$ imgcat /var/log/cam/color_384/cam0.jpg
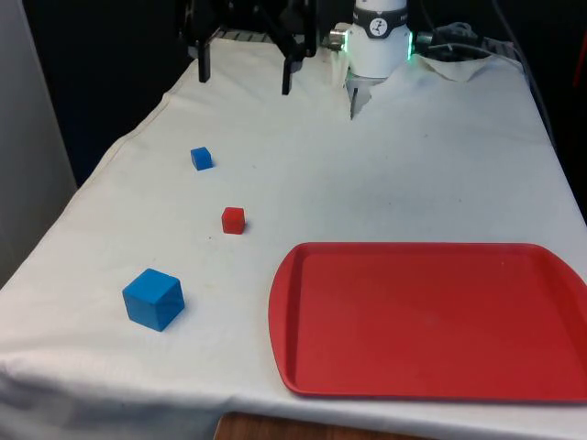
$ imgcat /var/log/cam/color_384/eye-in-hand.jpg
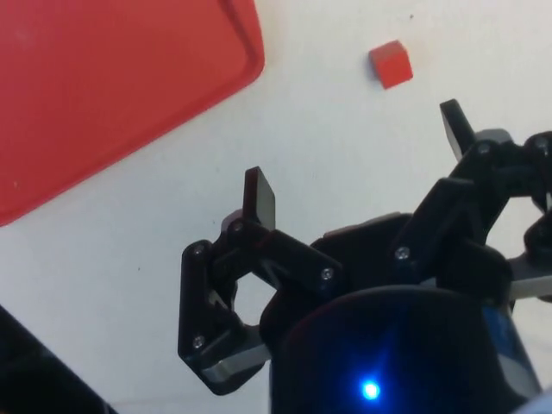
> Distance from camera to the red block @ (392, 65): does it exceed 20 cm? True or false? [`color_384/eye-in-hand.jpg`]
true
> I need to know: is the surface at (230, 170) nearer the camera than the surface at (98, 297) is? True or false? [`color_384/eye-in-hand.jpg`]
true
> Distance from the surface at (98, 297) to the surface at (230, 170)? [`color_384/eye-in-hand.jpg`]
24.6 cm
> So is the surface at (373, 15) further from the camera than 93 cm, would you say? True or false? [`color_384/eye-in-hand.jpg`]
false
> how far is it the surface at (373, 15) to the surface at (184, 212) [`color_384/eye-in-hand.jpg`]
28.4 cm
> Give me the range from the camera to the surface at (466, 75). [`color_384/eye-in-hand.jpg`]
51.5 cm
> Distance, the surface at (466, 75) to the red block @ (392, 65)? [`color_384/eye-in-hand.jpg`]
8.7 cm
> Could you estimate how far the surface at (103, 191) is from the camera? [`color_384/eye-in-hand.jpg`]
56.5 cm
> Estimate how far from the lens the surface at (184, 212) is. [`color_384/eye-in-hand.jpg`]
58.8 cm
